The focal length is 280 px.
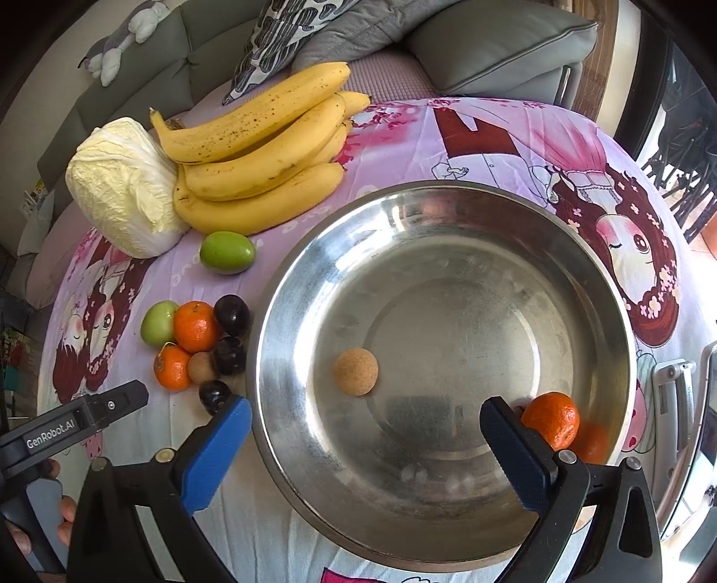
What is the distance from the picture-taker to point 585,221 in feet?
0.552

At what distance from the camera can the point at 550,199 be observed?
184 millimetres

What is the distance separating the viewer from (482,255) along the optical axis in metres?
0.180

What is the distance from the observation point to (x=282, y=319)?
6.51 inches

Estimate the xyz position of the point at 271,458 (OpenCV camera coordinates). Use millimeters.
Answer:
(-50, 76, 128)

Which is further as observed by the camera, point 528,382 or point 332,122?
point 332,122

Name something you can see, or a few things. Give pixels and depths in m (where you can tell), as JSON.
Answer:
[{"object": "pale cabbage", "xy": [121, 189]}, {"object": "orange", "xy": [552, 417], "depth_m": 0.111}, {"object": "tan round fruit", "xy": [356, 371], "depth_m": 0.147}, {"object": "steel bowl", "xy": [448, 215], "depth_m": 0.181}]

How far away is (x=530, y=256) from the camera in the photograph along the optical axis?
16.6 cm

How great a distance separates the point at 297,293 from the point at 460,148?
0.215 m

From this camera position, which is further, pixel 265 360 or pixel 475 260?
pixel 475 260

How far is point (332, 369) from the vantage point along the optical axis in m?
0.172

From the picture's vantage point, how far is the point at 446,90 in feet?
0.927

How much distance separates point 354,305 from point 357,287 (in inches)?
0.52

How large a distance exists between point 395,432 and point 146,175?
11.42 inches

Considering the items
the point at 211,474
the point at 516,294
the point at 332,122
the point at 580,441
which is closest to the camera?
the point at 211,474

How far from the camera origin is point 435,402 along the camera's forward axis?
154 millimetres

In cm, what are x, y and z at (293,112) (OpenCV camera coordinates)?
(-5.8, -16.9, 17.7)

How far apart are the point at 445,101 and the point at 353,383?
0.365 meters
